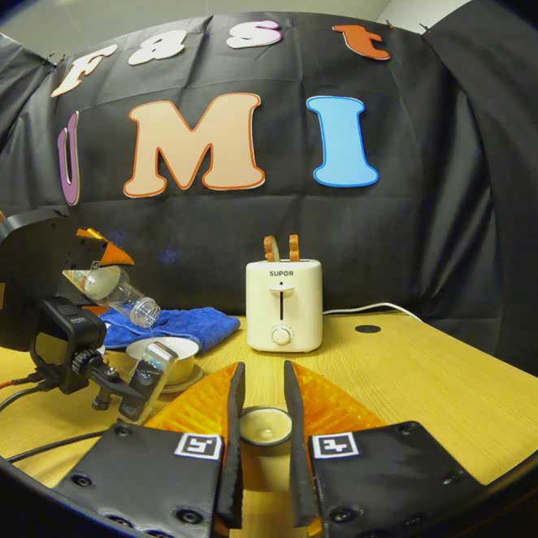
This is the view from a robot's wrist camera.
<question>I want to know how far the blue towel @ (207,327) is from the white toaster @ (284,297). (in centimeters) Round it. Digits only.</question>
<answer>16</answer>
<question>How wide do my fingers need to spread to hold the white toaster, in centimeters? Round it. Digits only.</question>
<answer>12</answer>
